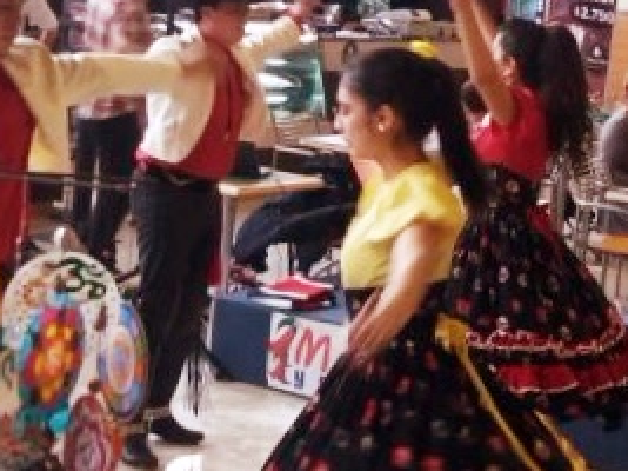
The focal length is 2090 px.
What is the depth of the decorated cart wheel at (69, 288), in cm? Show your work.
Endpoints: (2, 301), (119, 301)
Actual size ≈ 23.8 cm
Apparent size = 119 − 2 = 117 px
Depth = focal length × actual size / apparent size = 2090 × 23.8 / 117 = 425.1 cm
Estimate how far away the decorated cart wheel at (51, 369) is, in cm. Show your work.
Endpoints: (66, 305), (33, 423)
Actual size ≈ 24.7 cm
Apparent size = √((66 − 33)² + (423 − 305)²) = 123 px
Depth = focal length × actual size / apparent size = 2090 × 24.7 / 123 = 419.7 cm
